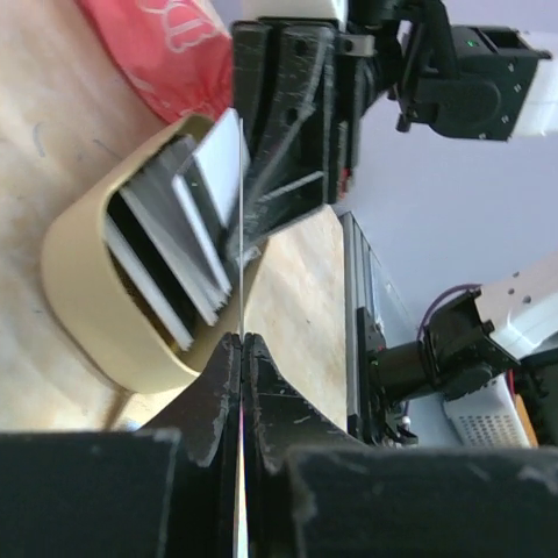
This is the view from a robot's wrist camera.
Does the tan oval dish at pixel x=78, y=279 lie on the left-hand or right-hand side of the gripper?
A. right
B. left
Answer: B
What's the along-axis gap between the gripper tips and the tan oval dish at pixel x=78, y=279?
A. 4.8cm
B. 8.8cm
Answer: A
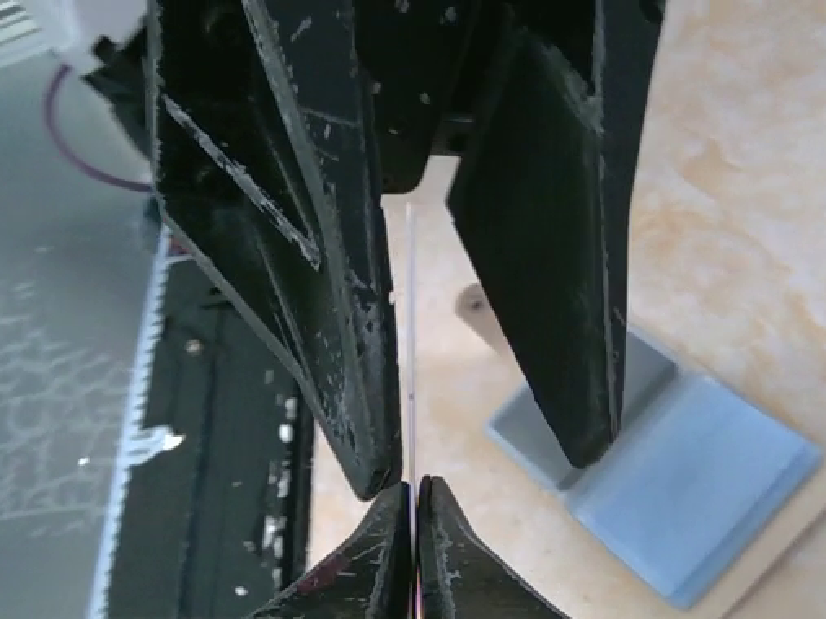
Does the card holder at pixel x=699, y=481 lie on the left-hand or right-hand side of the gripper?
A. right
B. left
Answer: A
What's the along-axis gap between the gripper tips and the card holder at pixel x=699, y=481?
A. 6.6cm
B. 9.9cm
Answer: B
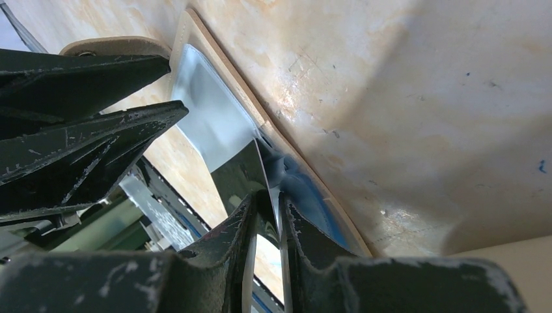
Does the card at pixel x=244, y=173 lie on the left-hand or right-hand side of the gripper?
A. right
B. left
Answer: B
What's the along-axis gap between the gripper tips and the card at pixel x=244, y=173?
Answer: 1.1cm
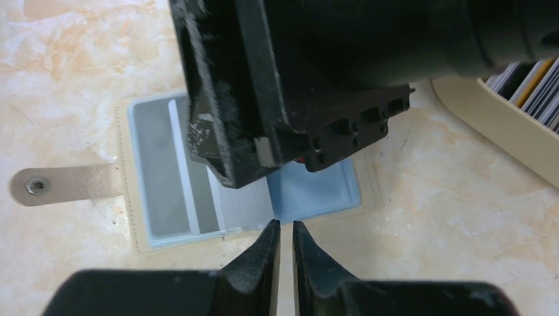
Does the beige card holder at pixel x=155, y=178 lie on the left-hand or right-hand side of the gripper?
A. left
B. right
Answer: A
What's the along-axis gap between the gripper tips and the beige card holder at pixel x=155, y=178?
A. 0.5cm
B. 0.2cm
C. 1.2cm
D. 2.6cm
Answer: D
